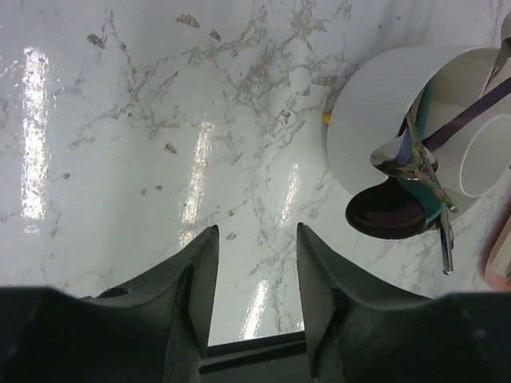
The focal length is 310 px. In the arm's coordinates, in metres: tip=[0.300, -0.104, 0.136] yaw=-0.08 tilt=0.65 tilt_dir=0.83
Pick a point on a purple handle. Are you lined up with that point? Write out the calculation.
Purple handle: at (493, 96)
Where the gripper would land, going straight down: (192, 163)
Error right in the picture ≈ 0.138 m
Error up in the picture ≈ 0.058 m
Picture right, in the arm's axes = (cos(yaw), sin(yaw)) = (cos(-0.08), sin(-0.08)) = (0.997, -0.080)
Picture up, in the arm's axes = (-sin(yaw), cos(yaw)) = (0.080, 0.997)
Move = error right · picture right + error up · picture up = 0.138 · (0.997, -0.080) + 0.058 · (0.080, 0.997) = (0.142, 0.047) m
Target = tip + move = (0.300, -0.104) + (0.142, 0.047) = (0.442, -0.057) m
Distance to move = √(0.142² + 0.047²) = 0.150 m
Lined up (within 0.02 m)? 0.150 ≥ 0.02, so no
